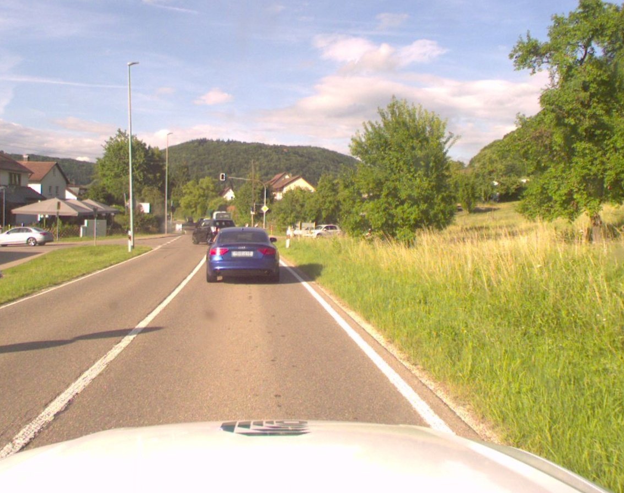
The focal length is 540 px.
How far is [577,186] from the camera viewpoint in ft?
64.6

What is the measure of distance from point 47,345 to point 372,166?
2116cm

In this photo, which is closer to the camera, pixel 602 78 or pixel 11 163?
pixel 602 78

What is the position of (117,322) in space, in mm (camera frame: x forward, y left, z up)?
(7919, 2990, -1138)

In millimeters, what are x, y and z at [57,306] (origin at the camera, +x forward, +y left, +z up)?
(9280, 4623, -1073)

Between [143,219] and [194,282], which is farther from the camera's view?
[143,219]

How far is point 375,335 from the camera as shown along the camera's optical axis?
7363 millimetres

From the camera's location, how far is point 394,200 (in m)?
22.7

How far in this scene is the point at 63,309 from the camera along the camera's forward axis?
8984 mm

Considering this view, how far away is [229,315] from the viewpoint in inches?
340

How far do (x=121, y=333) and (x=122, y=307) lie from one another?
7.64 feet

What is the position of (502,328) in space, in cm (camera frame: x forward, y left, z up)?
(647, -213, -91)

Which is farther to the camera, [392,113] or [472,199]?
[472,199]

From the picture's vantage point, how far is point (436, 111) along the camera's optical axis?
24.6 m

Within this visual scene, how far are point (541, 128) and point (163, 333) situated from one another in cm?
1683

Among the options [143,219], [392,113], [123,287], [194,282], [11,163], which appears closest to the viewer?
[123,287]

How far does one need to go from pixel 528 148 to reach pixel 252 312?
15.8 meters

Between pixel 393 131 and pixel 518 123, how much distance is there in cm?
502

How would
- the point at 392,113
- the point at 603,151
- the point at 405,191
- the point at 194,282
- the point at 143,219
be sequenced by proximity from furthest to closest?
the point at 143,219 → the point at 392,113 → the point at 405,191 → the point at 603,151 → the point at 194,282

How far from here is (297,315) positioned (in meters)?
8.71

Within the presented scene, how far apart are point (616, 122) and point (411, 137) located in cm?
724

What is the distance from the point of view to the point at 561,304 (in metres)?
7.13

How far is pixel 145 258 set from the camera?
72.0 feet
